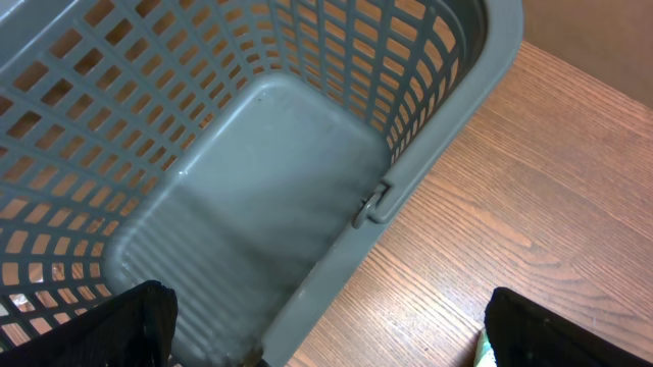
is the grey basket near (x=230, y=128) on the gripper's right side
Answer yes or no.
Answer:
no
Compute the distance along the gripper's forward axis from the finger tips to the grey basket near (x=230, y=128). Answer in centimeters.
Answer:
Approximately 37.2 cm.
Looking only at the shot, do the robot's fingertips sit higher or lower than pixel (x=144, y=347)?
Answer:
Higher.
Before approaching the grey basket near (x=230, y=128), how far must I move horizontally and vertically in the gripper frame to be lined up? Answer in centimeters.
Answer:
Left by 13.4 cm; down by 6.0 cm.
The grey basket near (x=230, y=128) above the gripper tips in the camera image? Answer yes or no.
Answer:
Yes.
